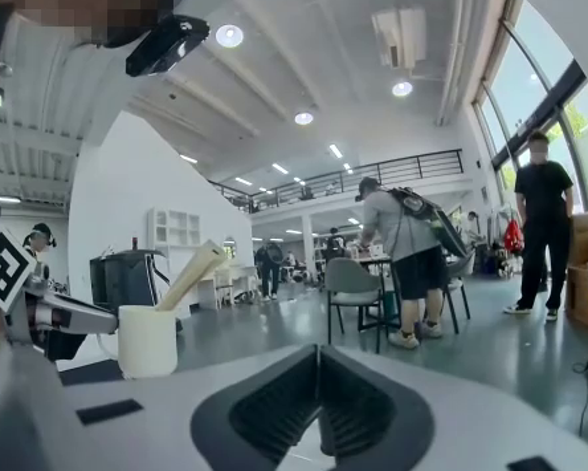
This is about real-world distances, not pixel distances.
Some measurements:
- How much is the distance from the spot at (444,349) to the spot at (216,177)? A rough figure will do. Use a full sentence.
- A straight line from the spot at (444,349) to the spot at (216,177) would be 970 cm long.
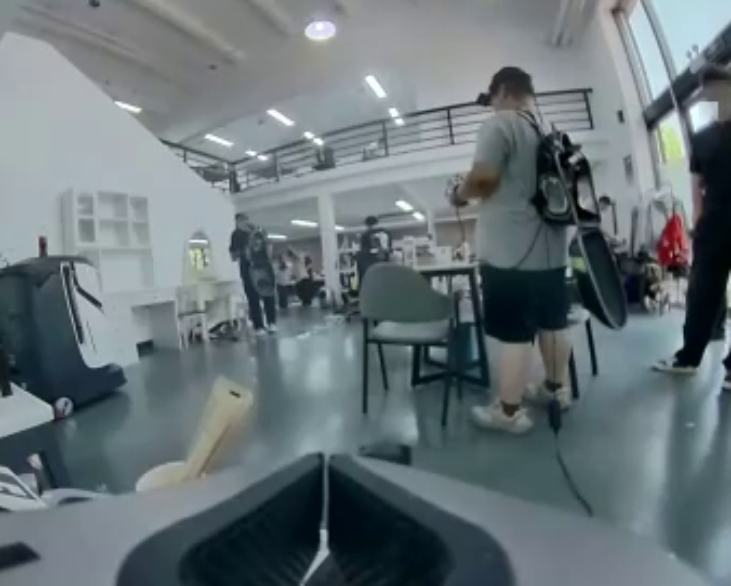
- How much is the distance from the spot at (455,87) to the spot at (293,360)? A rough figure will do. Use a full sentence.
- A straight line from the spot at (455,87) to the spot at (293,360) would be 600 cm long.
